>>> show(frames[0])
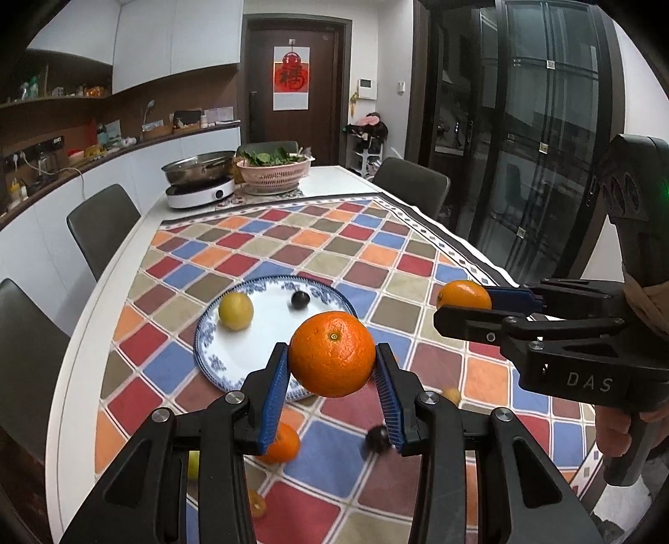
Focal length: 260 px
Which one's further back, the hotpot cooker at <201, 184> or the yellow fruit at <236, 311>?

The hotpot cooker

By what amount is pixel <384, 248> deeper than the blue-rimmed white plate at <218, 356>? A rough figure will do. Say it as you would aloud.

Twenty-four centimetres

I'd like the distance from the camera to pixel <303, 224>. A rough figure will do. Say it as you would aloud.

Sixty centimetres

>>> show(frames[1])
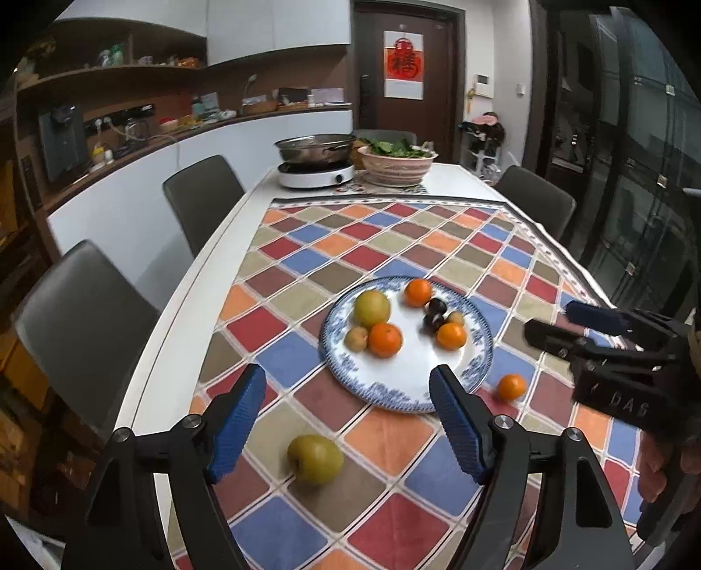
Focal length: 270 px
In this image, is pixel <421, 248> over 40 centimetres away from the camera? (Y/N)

Y

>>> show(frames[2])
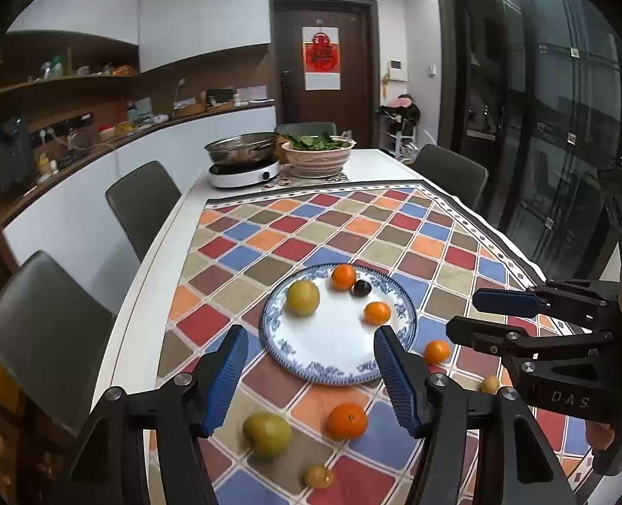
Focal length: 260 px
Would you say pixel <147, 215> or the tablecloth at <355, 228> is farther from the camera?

Pixel <147, 215>

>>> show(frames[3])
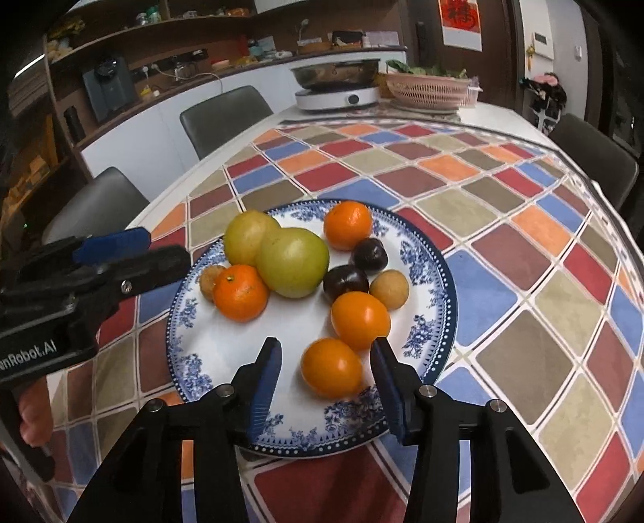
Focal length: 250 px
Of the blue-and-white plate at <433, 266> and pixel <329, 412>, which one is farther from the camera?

The blue-and-white plate at <433, 266>

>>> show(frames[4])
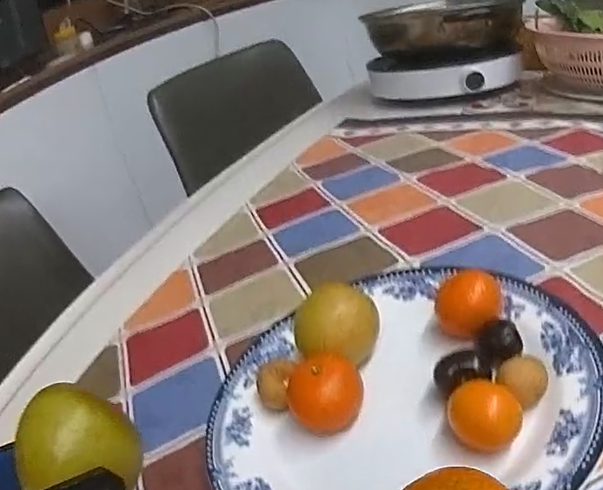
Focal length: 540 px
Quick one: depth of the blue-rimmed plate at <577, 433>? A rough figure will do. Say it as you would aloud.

Twenty centimetres

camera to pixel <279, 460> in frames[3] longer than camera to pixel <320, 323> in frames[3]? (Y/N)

N

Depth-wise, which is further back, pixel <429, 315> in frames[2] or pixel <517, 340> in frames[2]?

Pixel <429, 315> in frames[2]

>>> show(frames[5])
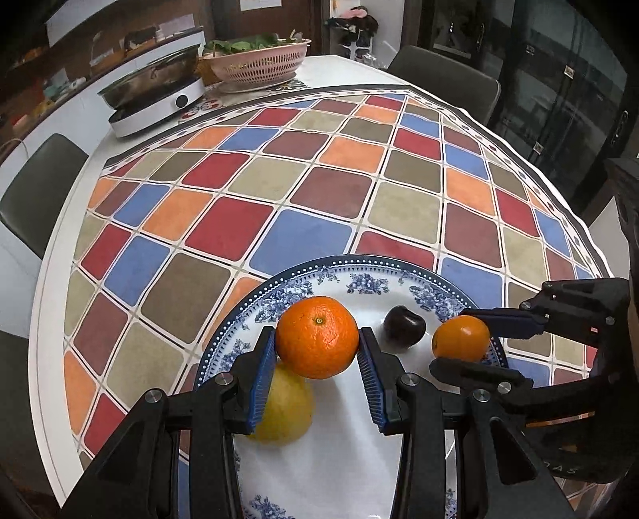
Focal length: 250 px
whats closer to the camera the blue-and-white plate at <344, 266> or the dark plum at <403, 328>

The dark plum

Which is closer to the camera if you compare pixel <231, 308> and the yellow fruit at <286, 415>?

The yellow fruit at <286, 415>

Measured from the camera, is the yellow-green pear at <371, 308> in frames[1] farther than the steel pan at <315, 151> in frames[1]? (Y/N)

N

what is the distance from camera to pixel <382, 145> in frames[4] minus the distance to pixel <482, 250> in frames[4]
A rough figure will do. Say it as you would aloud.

Twenty-seven centimetres

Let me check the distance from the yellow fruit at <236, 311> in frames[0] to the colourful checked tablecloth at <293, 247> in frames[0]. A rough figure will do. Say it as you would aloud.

Twenty-four centimetres

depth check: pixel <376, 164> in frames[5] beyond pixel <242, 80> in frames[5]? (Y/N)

N

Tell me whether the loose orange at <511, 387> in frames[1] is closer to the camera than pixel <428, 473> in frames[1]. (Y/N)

N

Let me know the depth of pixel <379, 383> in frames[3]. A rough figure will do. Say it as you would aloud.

Ten centimetres

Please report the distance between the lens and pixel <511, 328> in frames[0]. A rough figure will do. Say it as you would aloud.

Nine centimetres

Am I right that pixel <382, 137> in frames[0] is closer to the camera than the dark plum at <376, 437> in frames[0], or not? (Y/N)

N

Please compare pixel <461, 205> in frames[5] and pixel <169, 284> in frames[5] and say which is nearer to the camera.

Pixel <169, 284> in frames[5]

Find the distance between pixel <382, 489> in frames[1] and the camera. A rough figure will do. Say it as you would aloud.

Twenty centimetres

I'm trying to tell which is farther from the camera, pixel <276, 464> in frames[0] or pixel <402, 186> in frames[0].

Pixel <402, 186> in frames[0]

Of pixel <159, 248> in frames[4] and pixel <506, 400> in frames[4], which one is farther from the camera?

Pixel <159, 248> in frames[4]

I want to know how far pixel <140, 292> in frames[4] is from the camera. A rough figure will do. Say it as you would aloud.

Forty-nine centimetres

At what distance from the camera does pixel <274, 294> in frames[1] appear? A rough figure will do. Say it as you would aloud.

Forty centimetres

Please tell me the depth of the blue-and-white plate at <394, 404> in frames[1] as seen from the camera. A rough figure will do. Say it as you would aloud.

Twenty-five centimetres

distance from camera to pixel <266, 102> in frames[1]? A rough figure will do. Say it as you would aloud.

One hundred fifty-three centimetres

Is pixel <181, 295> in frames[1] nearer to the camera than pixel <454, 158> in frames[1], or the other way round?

Pixel <181, 295> in frames[1]

